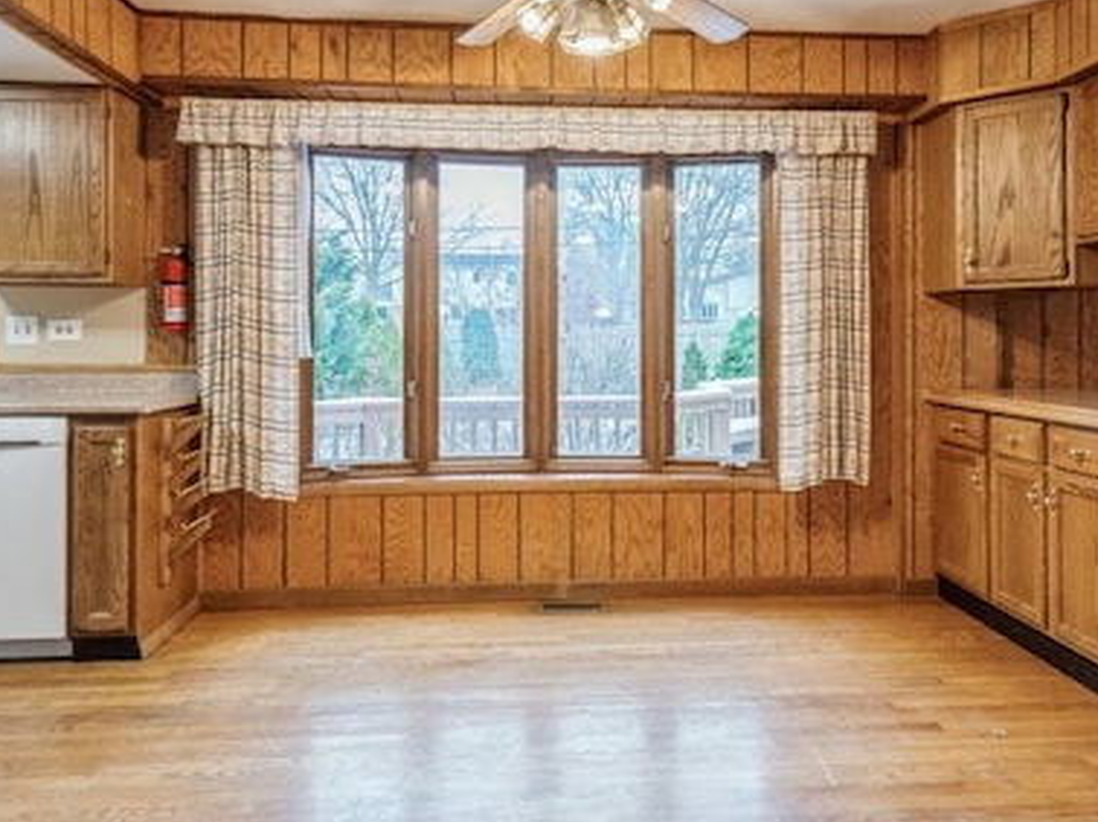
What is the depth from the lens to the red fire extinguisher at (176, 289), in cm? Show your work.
Edges: (174, 246), (173, 332)
Actual size across the line of sight: about 34.8 cm
Size in pixels = sqrt((174 - 173)^2 + (332 - 246)^2) = 86 px
Focal length: about 890 px
Depth = focal length * actual size / size in pixels = 890 * 34.8 / 86 = 360.1 cm
